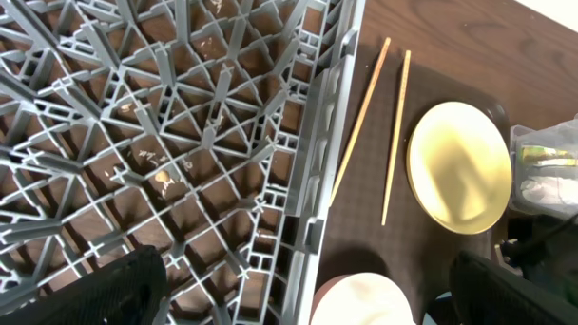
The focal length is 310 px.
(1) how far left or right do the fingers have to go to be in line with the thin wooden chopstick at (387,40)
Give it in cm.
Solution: From here, 11.4 centimeters to the right.
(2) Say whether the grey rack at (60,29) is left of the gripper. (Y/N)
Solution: Y
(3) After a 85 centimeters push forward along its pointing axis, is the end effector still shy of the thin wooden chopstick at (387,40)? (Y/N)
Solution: N
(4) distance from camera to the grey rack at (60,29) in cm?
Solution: Roughly 29.0 centimeters.
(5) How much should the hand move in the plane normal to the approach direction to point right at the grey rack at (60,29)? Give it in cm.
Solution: The gripper should go 23.3 centimeters to the left and 5.1 centimeters up.
